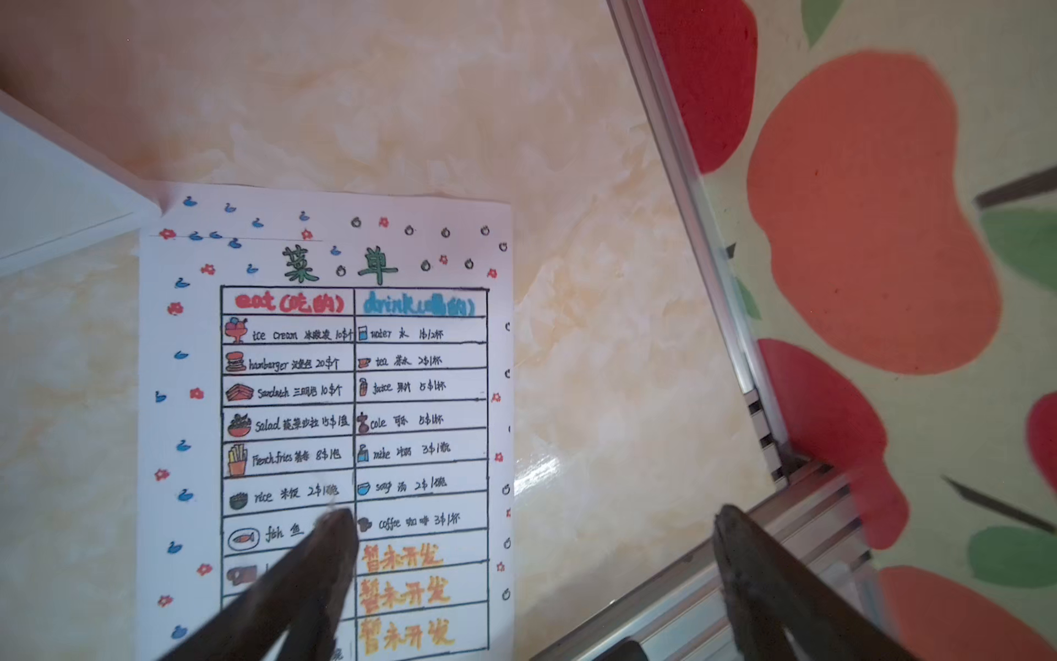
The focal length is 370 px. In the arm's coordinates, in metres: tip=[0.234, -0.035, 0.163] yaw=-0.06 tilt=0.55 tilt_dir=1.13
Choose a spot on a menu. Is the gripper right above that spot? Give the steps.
Menu: at (328, 308)
Spot straight below the gripper: (480, 410)
Offset right in the image ≈ -0.096 m
Offset up in the image ≈ 0.061 m
Image right, in the arm's axes = (cos(yaw), sin(yaw)) = (cos(-0.06), sin(-0.06)) = (0.998, -0.060)
Image up, in the arm's axes = (-sin(yaw), cos(yaw)) = (0.060, 0.998)
Move = offset right × image right + offset up × image up = -0.096 × (0.998, -0.060) + 0.061 × (0.060, 0.998) = (-0.092, 0.067) m
Goal = tip + move = (0.234, -0.035) + (-0.092, 0.067) = (0.142, 0.032) m
Length of the move = √((-0.092)² + 0.067²) = 0.114 m
Lined up (within 0.02 m)? 0.114 ≥ 0.02, so no
